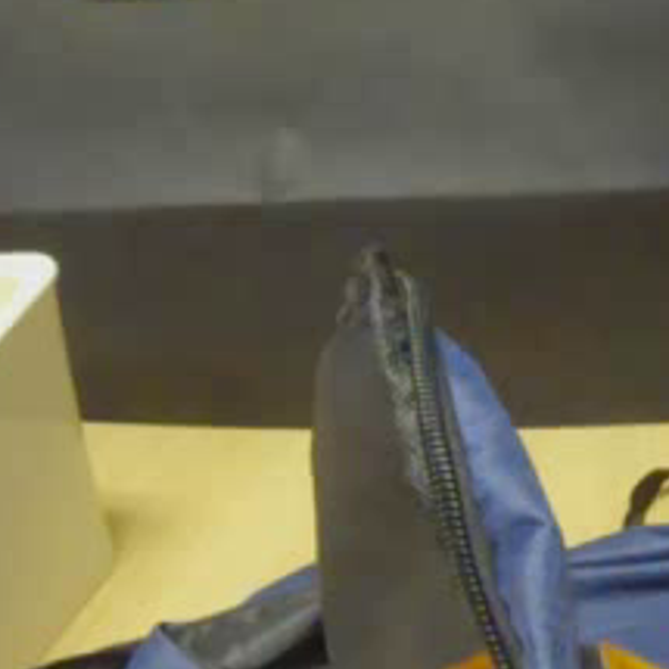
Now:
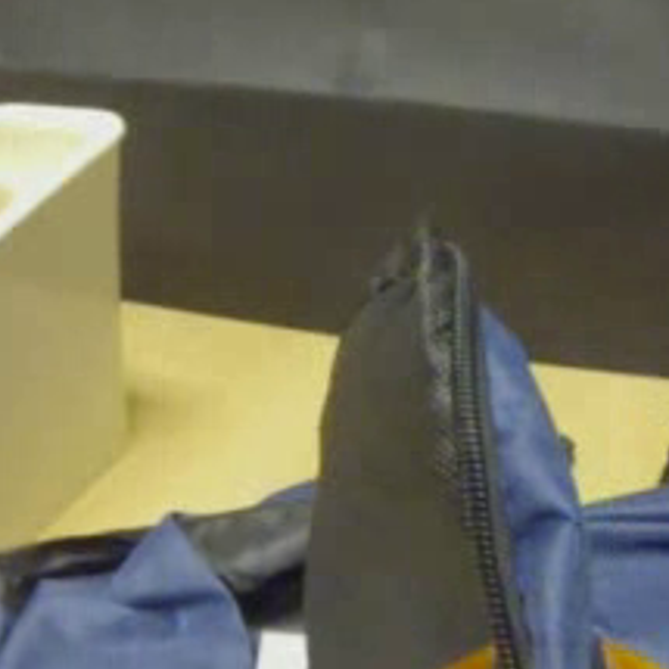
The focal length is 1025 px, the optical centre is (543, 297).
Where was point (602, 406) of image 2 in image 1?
[562, 460]
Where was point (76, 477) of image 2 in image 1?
[70, 599]
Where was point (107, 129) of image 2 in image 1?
[43, 270]
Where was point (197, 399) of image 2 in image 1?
[172, 510]
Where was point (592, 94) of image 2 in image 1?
[503, 164]
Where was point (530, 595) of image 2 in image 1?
moved
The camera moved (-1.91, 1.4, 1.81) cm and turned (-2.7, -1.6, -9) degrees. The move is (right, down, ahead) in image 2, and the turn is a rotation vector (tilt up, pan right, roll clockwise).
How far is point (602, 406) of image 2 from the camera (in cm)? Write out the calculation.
In image 1: (562, 460)
Lens distortion: too large to triangulate
Estimated depth ≈ 63.1 cm
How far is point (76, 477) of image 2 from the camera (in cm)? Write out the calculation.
In image 1: (70, 599)
Lens distortion: too large to triangulate
Estimated depth ≈ 45.0 cm
